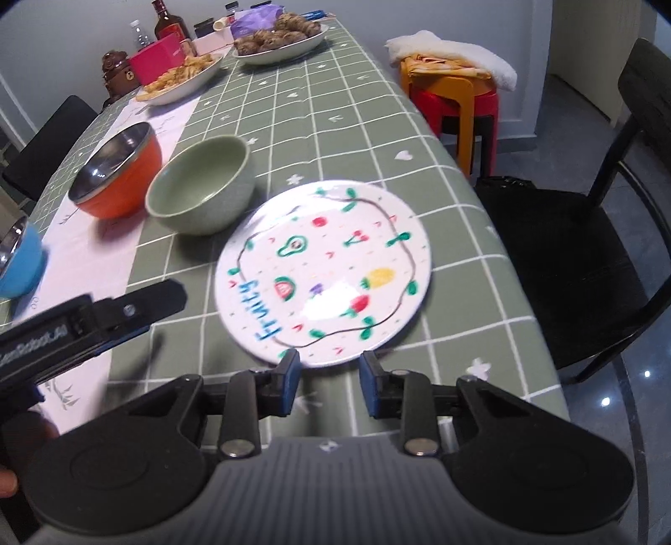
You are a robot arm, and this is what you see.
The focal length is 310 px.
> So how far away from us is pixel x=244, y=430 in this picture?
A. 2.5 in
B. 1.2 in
A.
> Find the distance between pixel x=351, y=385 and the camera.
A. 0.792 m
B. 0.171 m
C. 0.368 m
B.
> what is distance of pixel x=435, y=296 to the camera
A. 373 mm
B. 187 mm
B.
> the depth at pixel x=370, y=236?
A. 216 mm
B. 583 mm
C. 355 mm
A.
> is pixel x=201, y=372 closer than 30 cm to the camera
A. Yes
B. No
A.
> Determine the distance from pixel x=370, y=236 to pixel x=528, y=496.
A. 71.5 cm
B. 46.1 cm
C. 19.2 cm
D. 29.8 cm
C.
